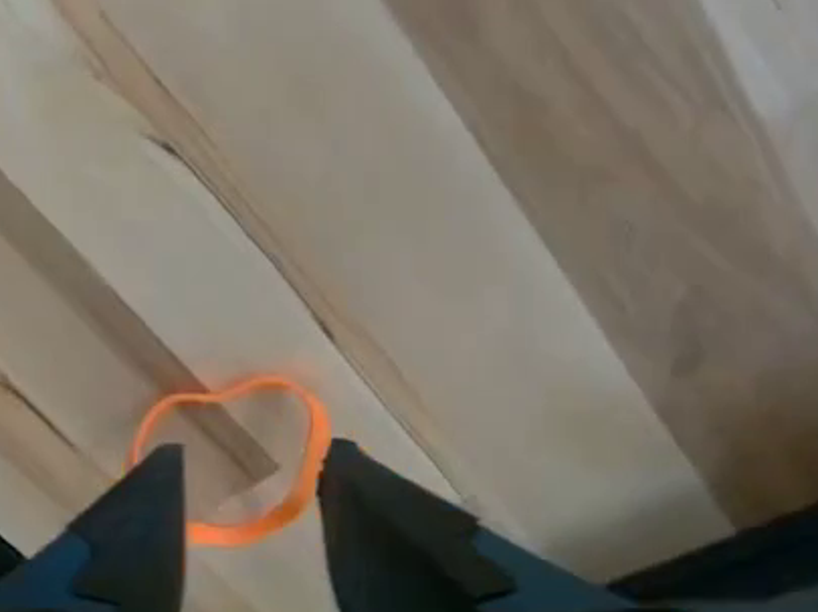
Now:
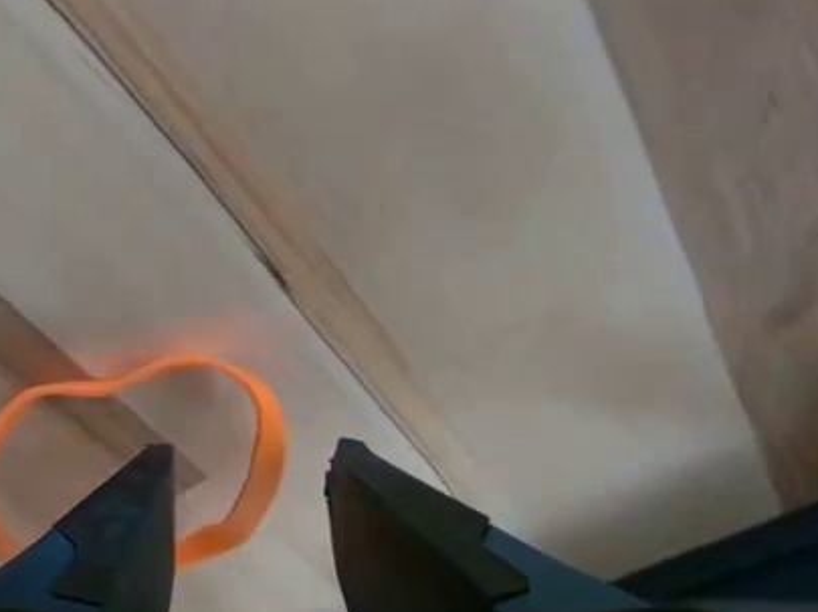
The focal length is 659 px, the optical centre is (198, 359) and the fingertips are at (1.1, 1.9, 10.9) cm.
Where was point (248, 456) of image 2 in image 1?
[306, 452]
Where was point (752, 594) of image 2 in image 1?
[727, 595]
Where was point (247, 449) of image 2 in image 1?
[306, 446]
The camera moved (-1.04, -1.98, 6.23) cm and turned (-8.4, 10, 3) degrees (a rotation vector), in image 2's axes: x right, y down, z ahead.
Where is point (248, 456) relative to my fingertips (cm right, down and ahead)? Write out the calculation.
Match in image 1: (306, 452)
Lens distortion: small
Corrected for the turn = (306, 452) rotated by (8.4, -10, -3) degrees = (192, 351)
Parallax in y = 351 - 456 = -105 px
Pixels from centre = 351 - 359 = -8 px
Depth = (focal length * move down - pixels from centre * move ahead) / parallax = (659 * (-1.98) - (-8) * 6.23) / (-105) = (-1304.82 - (-49.84)) / (-105) = -1254.98 / (-105) = 12.0 cm
Right of the camera = (x - centre x) * depth / focal length = (248 - 198) * 12.0 / 659 = 0.9 cm
Down from the camera = (y - centre y) * depth / focal length = (456 - 359) * 12.0 / 659 = 1.8 cm
From the fingertips = (right, down, depth) - fingertips = (0.9, 1.8, 12.0) - (1.1, 1.9, 10.9) = (-0.2, -0.1, 1.1) cm
Would closing now pinch that exact spot? maybe
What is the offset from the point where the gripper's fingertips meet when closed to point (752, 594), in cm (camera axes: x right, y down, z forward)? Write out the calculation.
Match in image 1: (727, 595)
Lens distortion: small
Corrected for the turn = (727, 595) rotated by (8.4, -10, -3) degrees = (553, 450)
Parallax in x = 553 - 752 = -199 px
Pixels from centre = 553 - 198 = 355 px
Depth = (focal length * move right - pixels from centre * move ahead) / parallax = (659 * (-1.04) - 355 * 6.23) / (-199) = (-685.36 - 2211.65) / (-199) = -2897.01 / (-199) = 14.6 cm
Right of the camera: about 12.4 cm
Down from the camera: about 5.3 cm
From the fingertips = (right, down, depth) - fingertips = (12.4, 5.3, 14.6) - (1.1, 1.9, 10.9) = (11.3, 3.4, 3.7) cm
Would closing now pinch that exact spot? no
